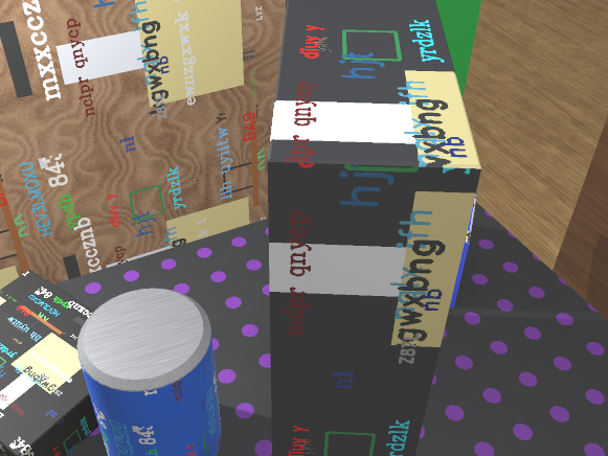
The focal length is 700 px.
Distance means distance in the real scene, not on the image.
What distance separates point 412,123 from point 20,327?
1.188 feet

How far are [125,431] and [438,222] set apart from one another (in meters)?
0.249

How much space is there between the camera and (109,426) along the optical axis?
392 millimetres

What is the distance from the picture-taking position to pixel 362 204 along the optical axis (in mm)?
215

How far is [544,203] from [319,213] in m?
1.848

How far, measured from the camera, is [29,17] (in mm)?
600

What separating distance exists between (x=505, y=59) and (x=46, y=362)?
7.943 feet

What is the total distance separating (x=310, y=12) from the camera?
28.4cm

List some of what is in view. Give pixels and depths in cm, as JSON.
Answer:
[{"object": "can", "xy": [153, 386], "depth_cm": 36.2}, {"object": "box", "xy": [13, 375], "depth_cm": 45.0}]

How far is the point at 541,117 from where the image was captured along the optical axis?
7.486 ft

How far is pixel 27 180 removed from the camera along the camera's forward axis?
693 millimetres

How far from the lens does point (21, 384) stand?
17.51 inches

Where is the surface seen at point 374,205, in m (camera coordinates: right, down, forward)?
(0.022, -0.007, 0.216)

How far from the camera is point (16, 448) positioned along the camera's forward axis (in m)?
0.410

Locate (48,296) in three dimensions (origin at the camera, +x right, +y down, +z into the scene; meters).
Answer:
(-0.186, 0.050, 0.503)
